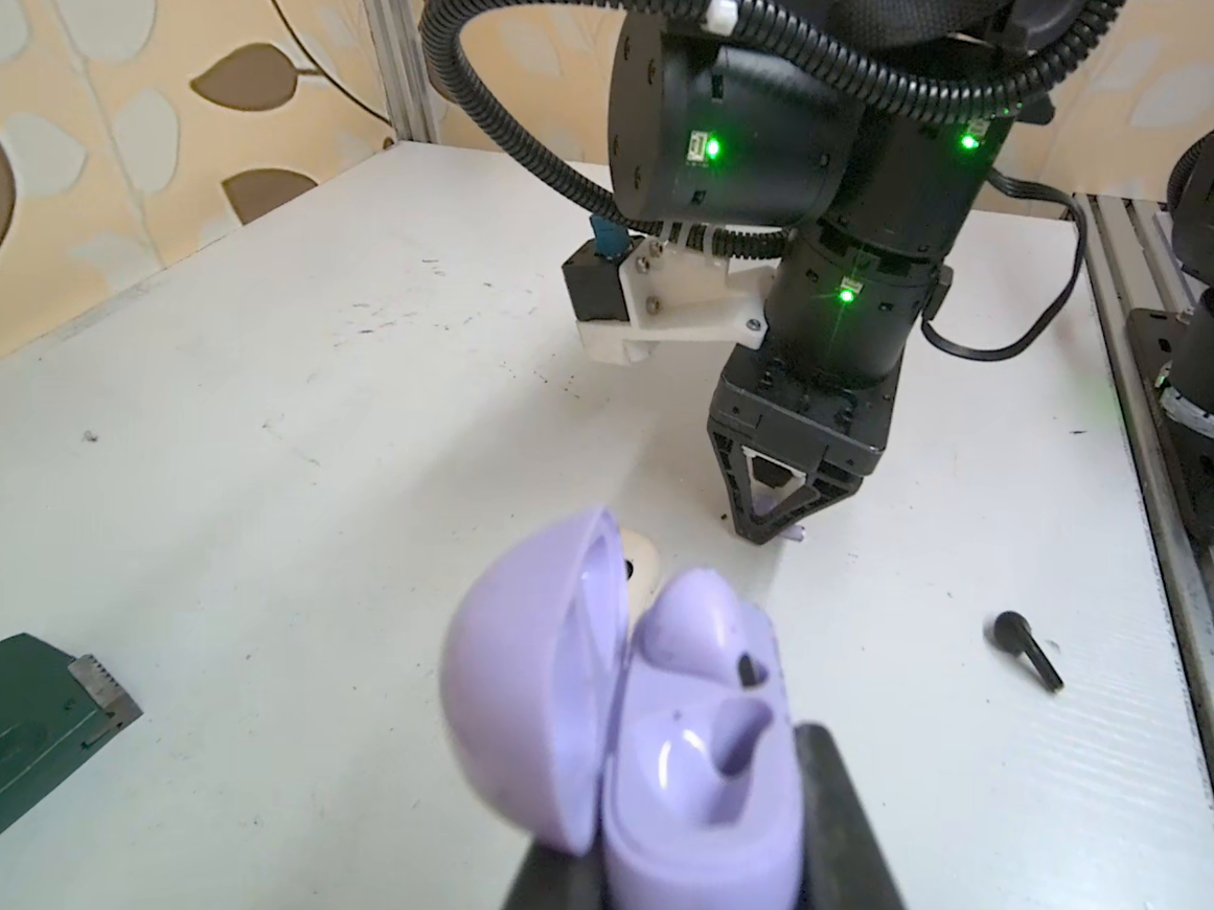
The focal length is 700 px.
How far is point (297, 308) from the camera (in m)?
0.503
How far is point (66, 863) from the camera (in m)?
0.232
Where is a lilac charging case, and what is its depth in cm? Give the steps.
Position in the image: (613, 735)
Edge pixels: (540, 840), (779, 666)
Apparent size = sqrt((779 - 540)**2 + (840 - 666)**2) = 296 px
Real size ~ 3.3 cm
Depth = focal length * real size / apparent size = 700 * 3.3 / 296 = 7.8 cm
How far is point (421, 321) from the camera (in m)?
0.488
